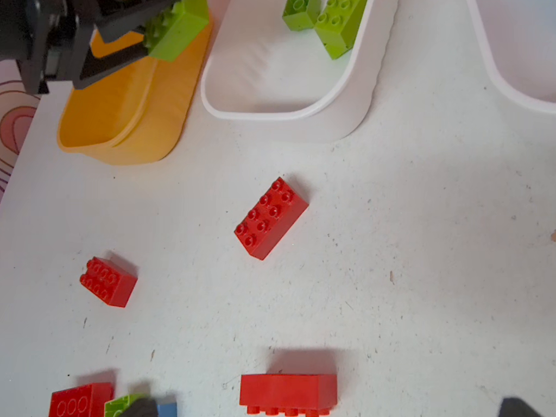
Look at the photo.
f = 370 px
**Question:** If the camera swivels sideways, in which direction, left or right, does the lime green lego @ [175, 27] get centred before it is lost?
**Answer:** Left.

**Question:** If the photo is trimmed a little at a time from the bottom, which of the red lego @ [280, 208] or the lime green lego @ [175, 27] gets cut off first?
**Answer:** The red lego.

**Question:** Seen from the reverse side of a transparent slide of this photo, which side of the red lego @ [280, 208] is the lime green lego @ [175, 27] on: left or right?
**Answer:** Right.

